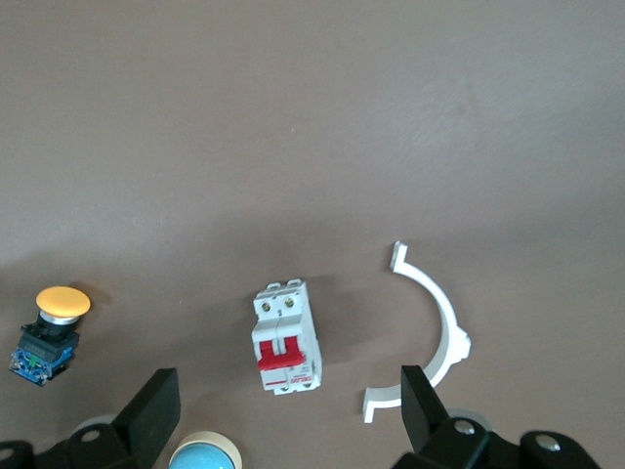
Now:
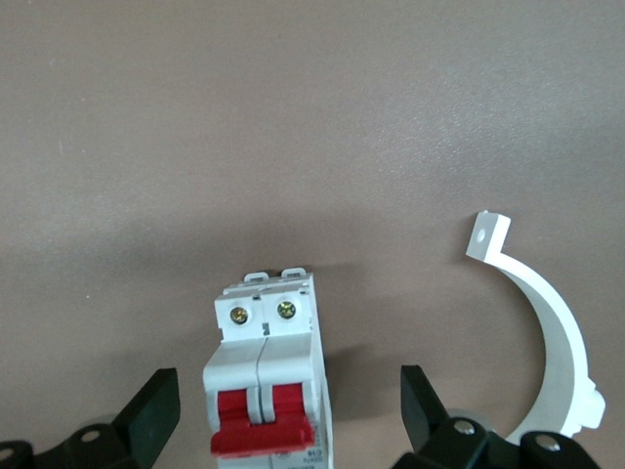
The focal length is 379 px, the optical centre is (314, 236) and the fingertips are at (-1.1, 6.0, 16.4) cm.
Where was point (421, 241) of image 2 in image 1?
[364, 260]
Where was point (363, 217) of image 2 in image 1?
[331, 248]
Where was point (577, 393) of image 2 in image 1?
[452, 338]
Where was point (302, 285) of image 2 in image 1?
[297, 290]
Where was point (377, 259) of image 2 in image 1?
[340, 271]
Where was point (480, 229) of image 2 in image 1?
[395, 252]
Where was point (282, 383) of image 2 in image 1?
[288, 336]
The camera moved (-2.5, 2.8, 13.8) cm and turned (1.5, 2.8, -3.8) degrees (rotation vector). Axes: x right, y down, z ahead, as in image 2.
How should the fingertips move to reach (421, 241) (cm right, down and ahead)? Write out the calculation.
Same point in image 1: (364, 260)
Lens distortion: small
Without the rotation = (364, 260) rotated by (-1.5, -2.8, 3.8) degrees = (343, 272)
Disparity in x = 343 - 421 = -78 px
Pixels from centre = 343 - 314 = 29 px
Depth = (focal length * move right - pixels from centre * move ahead) / disparity = (379 * (-2.5) - 29 * 13.8) / (-78) = (-947.5 - 400.2) / (-78) = -1347.7 / (-78) = 17.3 cm
Right of the camera = (x - centre x) * depth / focal length = (421 - 314) * 17.3 / 379 = 4.9 cm
Down from the camera = (y - centre y) * depth / focal length = (241 - 236) * 17.3 / 379 = 0.2 cm
Offset = (right, down, depth) - fingertips = (4.9, 0.2, 17.3) - (-1.1, 6.0, 16.4) = (6.0, -5.8, 0.9) cm
Between the fingers? no
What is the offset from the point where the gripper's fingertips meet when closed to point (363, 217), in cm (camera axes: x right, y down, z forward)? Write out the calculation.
Same point in image 1: (331, 248)
Lens distortion: small
Without the rotation = (331, 248) rotated by (-1.5, -2.8, 3.8) degrees = (311, 258)
Disparity in x = 311 - 363 = -52 px
Pixels from centre = 311 - 314 = -3 px
Depth = (focal length * move right - pixels from centre * move ahead) / disparity = (379 * (-2.5) - (-3) * 13.8) / (-52) = (-947.5 - (-41.4)) / (-52) = -906.1 / (-52) = 17.4 cm
Right of the camera = (x - centre x) * depth / focal length = (363 - 314) * 17.4 / 379 = 2.2 cm
Down from the camera = (y - centre y) * depth / focal length = (217 - 236) * 17.4 / 379 = -0.9 cm
Offset = (right, down, depth) - fingertips = (2.2, -0.9, 17.4) - (-1.1, 6.0, 16.4) = (3.3, -6.9, 1.0) cm
Between the fingers? no
